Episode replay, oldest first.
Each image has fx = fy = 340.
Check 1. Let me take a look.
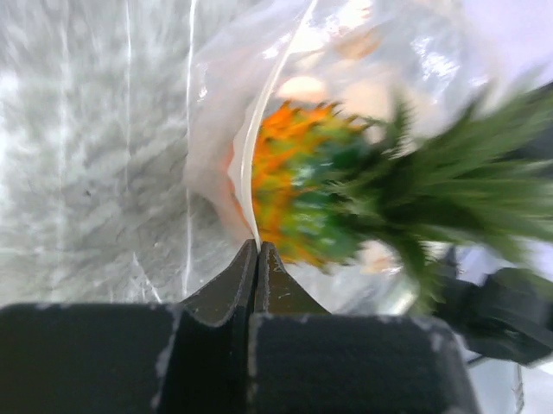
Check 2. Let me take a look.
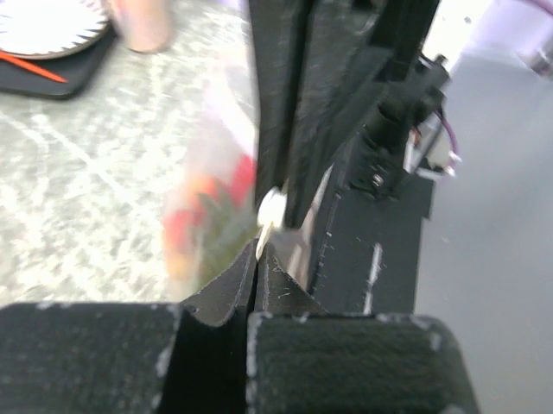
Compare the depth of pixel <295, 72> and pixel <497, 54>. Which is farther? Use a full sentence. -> Comparing pixel <295, 72> with pixel <497, 54>, the object at greater depth is pixel <497, 54>.
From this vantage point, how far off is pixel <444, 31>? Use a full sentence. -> From the lens, pixel <444, 31> is about 13.6 in away.
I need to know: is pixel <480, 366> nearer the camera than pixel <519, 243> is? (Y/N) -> Y
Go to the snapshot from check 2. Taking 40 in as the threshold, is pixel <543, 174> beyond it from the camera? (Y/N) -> N
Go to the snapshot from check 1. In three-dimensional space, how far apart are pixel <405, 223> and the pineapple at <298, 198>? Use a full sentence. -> Pixel <405, 223> and the pineapple at <298, 198> are 2.1 in apart.
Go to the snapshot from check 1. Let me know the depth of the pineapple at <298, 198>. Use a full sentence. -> The estimated depth of the pineapple at <298, 198> from the camera is 6.9 in.
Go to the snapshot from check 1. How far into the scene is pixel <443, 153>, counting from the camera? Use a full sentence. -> Pixel <443, 153> is at a depth of 5.9 in.
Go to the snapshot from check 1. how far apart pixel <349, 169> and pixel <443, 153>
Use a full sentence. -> The actual distance between pixel <349, 169> and pixel <443, 153> is close to 1.8 in.
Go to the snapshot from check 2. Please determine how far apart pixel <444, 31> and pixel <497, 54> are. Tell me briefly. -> Straight-line distance, pixel <444, 31> to pixel <497, 54>: 14.3 in.
